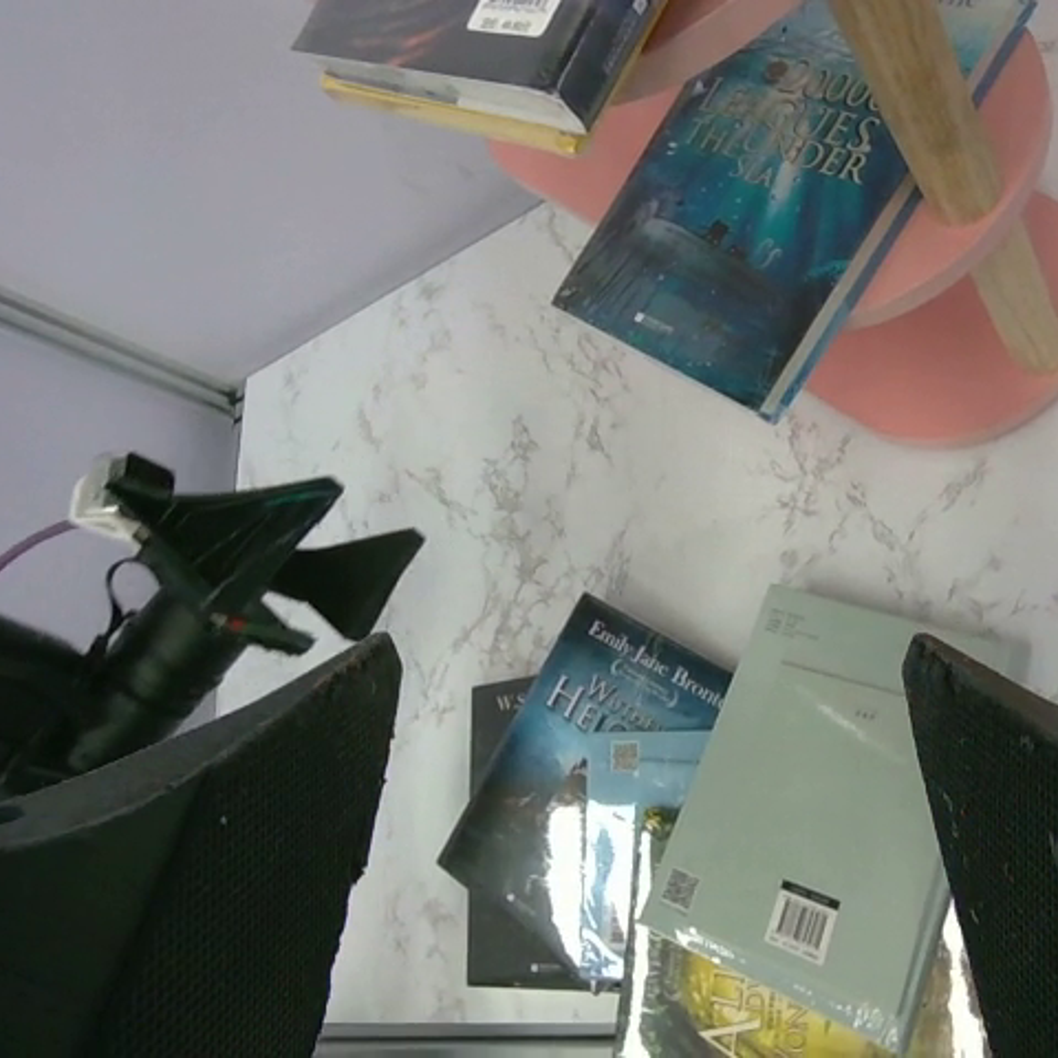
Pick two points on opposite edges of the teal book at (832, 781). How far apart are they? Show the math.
Actual span ≈ 21.4 cm
Edges: (772, 987), (882, 613)
Span in the image = sqrt((882 - 772)^2 + (987 - 613)^2) = 390 px
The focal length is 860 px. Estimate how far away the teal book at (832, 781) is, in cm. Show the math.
Depth = focal length * actual span / span in the image = 860 * 21.4 / 390 = 47.2 cm
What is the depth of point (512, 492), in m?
0.750
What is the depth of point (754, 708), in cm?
51.5
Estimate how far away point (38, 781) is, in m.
0.432
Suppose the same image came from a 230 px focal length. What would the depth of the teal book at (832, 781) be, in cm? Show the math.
Depth = focal length * actual span / span in the image = 230 * 21.4 / 390 = 12.6 cm
